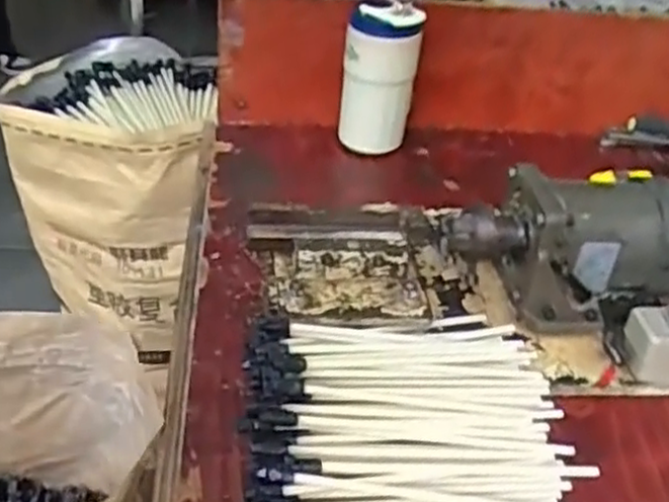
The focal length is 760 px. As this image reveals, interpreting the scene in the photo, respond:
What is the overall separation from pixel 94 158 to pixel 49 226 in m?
0.19

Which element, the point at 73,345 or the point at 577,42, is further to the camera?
the point at 577,42

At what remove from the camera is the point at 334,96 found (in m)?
0.94

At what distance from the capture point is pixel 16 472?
71.4cm

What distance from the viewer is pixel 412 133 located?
3.032ft

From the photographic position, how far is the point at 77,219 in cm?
102.5

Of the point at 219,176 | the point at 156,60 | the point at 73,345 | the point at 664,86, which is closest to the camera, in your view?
the point at 73,345

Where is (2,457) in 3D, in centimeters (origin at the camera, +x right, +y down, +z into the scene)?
(-31.0, 19.4, 68.9)

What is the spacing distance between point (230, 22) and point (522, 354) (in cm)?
48.7

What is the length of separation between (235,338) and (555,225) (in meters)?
0.26

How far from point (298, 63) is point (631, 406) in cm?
50.1

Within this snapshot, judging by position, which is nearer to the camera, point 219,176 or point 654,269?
point 654,269

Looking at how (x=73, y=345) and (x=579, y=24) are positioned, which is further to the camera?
(x=579, y=24)

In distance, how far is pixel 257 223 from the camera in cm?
62.1

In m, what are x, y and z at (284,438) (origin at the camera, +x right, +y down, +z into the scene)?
(-0.032, 0.122, 0.493)

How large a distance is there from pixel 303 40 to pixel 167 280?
403mm

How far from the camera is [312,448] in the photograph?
0.49 meters

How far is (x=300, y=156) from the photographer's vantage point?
0.87 metres

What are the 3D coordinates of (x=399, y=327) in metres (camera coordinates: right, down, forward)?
(0.049, 0.059, 0.591)

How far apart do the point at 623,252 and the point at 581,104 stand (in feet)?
1.25

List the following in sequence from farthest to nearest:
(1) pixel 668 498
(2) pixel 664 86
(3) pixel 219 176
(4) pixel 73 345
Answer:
(2) pixel 664 86, (3) pixel 219 176, (4) pixel 73 345, (1) pixel 668 498

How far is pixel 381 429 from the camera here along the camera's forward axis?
51.4 cm

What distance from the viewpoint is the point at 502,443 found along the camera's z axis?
1.716ft
